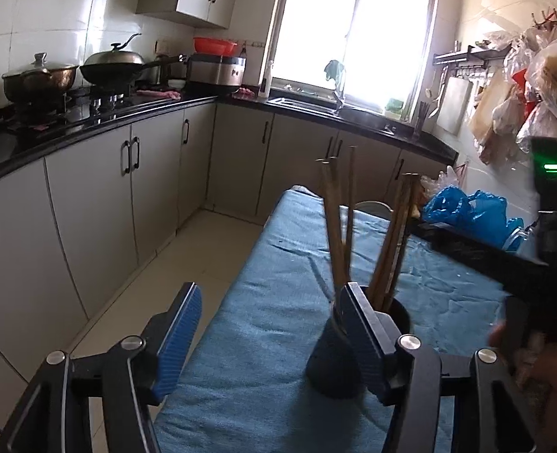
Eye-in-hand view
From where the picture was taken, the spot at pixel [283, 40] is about 177.8 centimeters away.
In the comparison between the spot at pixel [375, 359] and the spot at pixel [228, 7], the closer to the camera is the spot at pixel [375, 359].
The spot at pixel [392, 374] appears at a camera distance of 6.7 centimeters.
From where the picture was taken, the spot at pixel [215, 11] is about 140.7 centimeters away.
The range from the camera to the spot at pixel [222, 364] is 25.9 centimeters.
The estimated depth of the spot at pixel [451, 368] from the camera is 6.4 centimeters.
